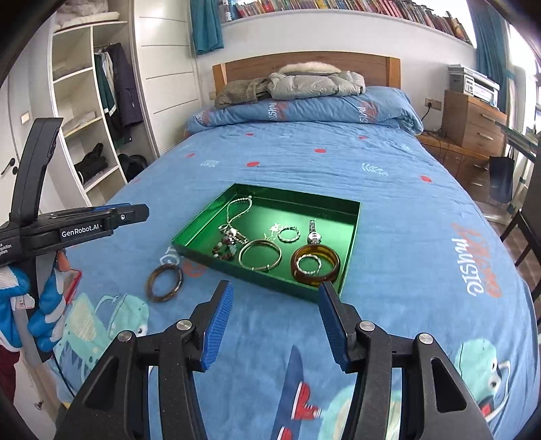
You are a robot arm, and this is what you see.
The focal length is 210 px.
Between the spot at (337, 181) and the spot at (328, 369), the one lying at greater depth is the spot at (337, 181).
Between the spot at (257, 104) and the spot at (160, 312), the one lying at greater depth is the spot at (257, 104).
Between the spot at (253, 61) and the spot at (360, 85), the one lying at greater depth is the spot at (253, 61).
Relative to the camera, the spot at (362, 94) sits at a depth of 101.6 cm.
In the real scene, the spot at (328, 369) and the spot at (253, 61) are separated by 192.8 cm, point to point.
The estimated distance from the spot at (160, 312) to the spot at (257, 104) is 126.3 cm.
